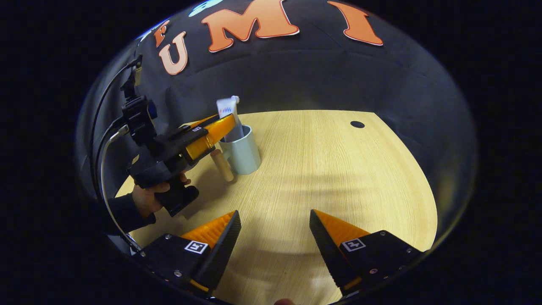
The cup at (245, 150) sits 281 millimeters from the camera.
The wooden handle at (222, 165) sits 255 millimeters from the camera.
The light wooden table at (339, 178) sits 258 millimeters from the camera.
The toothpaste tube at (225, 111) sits 226 millimeters from the camera.
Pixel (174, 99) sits 642 millimeters from the camera.
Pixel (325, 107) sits 509 millimeters from the camera.
